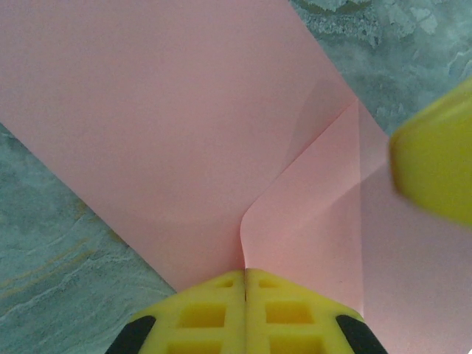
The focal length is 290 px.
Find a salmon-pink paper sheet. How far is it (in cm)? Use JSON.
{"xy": [200, 121], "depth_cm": 9.4}
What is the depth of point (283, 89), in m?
0.105
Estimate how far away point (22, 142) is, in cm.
7.6
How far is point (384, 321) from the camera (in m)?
0.115
